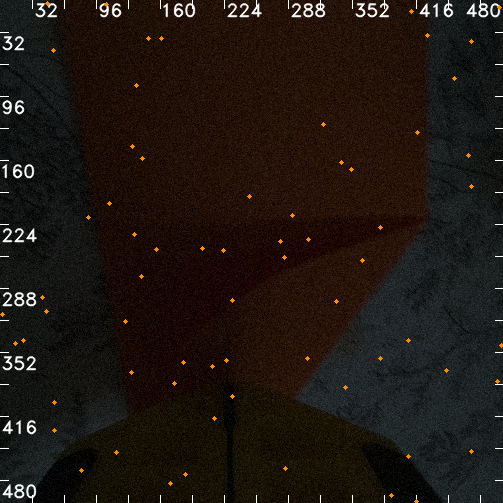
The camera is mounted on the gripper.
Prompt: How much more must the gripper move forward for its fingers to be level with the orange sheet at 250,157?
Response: 1.4 inches

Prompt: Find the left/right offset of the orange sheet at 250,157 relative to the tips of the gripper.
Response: 0.2 inches right

